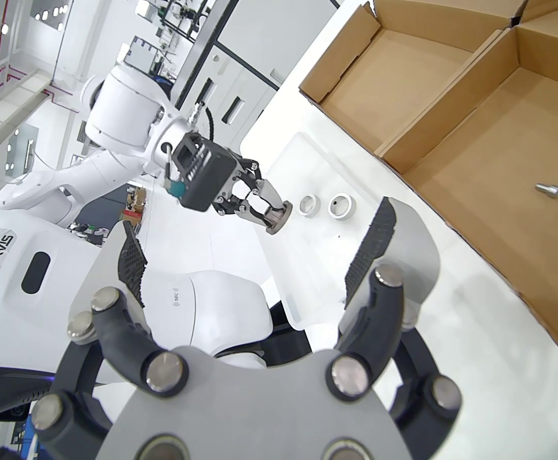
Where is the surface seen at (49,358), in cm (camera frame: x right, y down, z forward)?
(-30.9, 17.6, 30.2)

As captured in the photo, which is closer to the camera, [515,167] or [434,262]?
[434,262]

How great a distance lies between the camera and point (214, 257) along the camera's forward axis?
2304 mm

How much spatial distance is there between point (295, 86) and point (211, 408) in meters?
0.777

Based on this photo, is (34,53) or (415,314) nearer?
(415,314)

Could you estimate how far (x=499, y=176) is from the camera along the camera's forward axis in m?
0.295

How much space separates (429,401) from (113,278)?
10.2 cm

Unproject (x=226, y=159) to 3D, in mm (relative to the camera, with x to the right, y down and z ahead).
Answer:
(-54, -67, 225)

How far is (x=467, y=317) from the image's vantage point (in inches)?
11.58

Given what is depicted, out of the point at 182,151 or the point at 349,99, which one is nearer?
the point at 182,151

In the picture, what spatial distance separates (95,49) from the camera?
4071 millimetres

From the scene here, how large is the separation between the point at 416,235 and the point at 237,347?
1.705ft

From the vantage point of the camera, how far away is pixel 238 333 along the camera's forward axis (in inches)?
19.89

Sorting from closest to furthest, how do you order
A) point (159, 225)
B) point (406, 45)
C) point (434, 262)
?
point (434, 262) → point (406, 45) → point (159, 225)

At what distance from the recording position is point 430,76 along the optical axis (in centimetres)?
38.8

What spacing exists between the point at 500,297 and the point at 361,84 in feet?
1.469

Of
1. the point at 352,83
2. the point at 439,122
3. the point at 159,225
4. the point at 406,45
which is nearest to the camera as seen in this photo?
the point at 439,122

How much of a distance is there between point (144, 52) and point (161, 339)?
15.940 ft

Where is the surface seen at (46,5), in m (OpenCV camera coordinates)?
(-4.409, -4.237, 3.529)

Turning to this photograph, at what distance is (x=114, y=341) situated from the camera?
63 mm

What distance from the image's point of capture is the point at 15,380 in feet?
0.889

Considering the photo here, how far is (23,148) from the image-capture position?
14.421 feet

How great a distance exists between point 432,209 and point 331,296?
212mm
